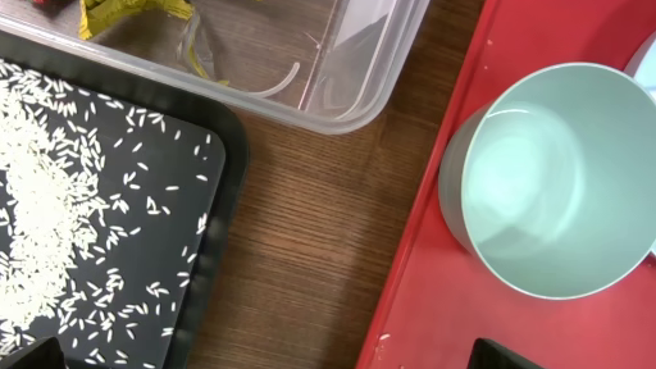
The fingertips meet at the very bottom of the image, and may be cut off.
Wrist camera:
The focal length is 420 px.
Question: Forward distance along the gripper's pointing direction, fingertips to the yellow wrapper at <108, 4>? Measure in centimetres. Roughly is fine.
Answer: 13 centimetres

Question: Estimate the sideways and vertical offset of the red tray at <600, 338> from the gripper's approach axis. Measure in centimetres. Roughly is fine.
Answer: 22 centimetres to the right; 12 centimetres down

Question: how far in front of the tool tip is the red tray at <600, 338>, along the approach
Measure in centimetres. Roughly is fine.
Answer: 14 centimetres

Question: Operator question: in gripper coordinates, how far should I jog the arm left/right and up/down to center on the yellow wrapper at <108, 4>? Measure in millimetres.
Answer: 69 millimetres to the left; 75 millimetres up

